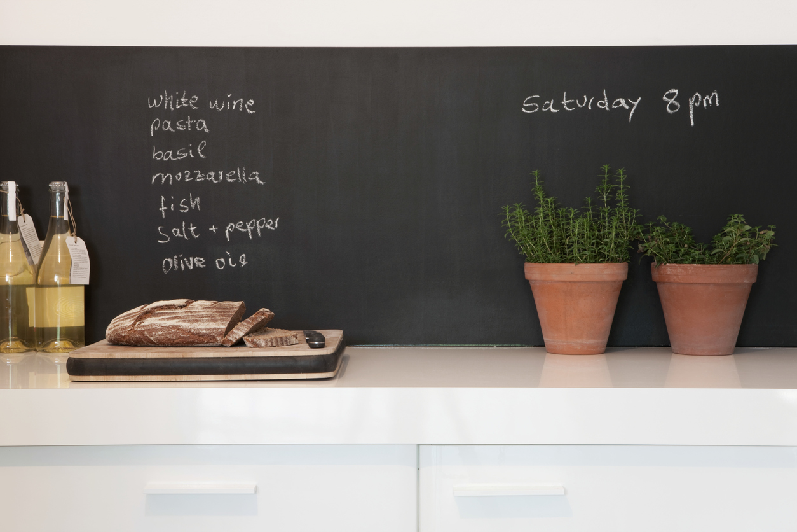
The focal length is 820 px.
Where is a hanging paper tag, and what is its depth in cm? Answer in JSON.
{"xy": [30, 239], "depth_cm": 150.1}
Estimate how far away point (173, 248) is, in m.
1.550
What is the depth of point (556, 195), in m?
1.544
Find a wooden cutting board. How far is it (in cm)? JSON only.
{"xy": [207, 363], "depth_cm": 120.4}
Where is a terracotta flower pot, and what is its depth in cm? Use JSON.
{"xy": [576, 304], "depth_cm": 141.1}
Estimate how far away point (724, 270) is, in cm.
139.0
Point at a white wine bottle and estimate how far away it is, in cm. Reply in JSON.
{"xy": [57, 285], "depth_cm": 145.0}
